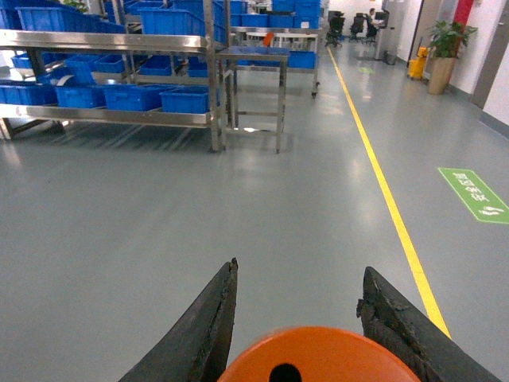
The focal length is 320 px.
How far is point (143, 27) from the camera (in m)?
2.186
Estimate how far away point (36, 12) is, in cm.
224.0
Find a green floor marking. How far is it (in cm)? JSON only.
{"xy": [488, 208], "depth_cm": 204.2}
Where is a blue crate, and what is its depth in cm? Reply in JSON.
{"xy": [82, 97], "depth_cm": 258.0}
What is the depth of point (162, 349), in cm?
6.6
